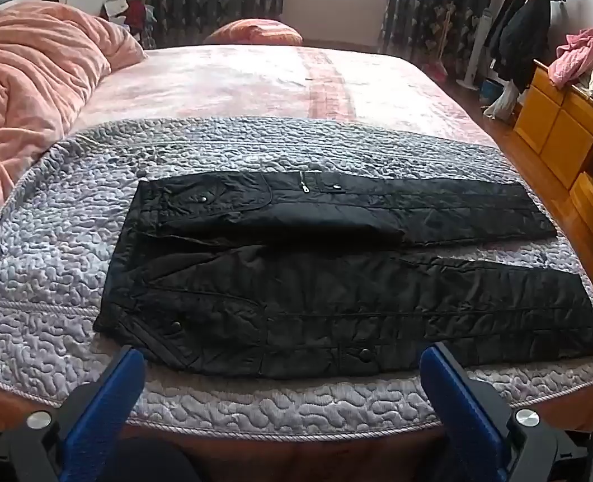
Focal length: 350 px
Depth of pixel 230,335 from the viewer?
A) 418 mm
B) 290 mm
A) 418 mm
Pick the nearer of pixel 376,136 and pixel 296,331.
A) pixel 296,331
B) pixel 376,136
A) pixel 296,331
Quick one: depth of pixel 128,276?
A) 215 mm
B) 453 mm
C) 312 mm
B) 453 mm
What's the distance between pixel 86,303 and pixel 519,253?
A) 835 mm
B) 1500 mm
C) 465 mm
A) 835 mm
Is pixel 86,303 farther from the camera than pixel 234,134, or is it the other way around?
A) pixel 234,134
B) pixel 86,303
A) pixel 234,134
What's the distance from my viewpoint to pixel 519,253?
A) 1067 mm
B) 365 mm
C) 624 mm
C) 624 mm
How far apart are pixel 128,276 and pixel 376,136 in real space, point to point?
A) 732 mm
B) 1252 mm
A) 732 mm
